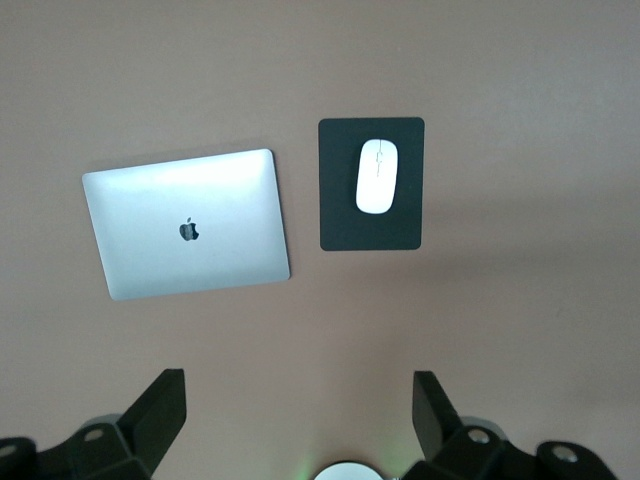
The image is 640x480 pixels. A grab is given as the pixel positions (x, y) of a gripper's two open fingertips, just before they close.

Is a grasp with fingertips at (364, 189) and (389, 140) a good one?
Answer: No

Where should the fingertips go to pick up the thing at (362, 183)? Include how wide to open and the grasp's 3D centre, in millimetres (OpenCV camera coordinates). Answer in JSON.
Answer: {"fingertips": [[351, 175], [400, 178]], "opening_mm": 78, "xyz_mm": [82, -106, 609]}

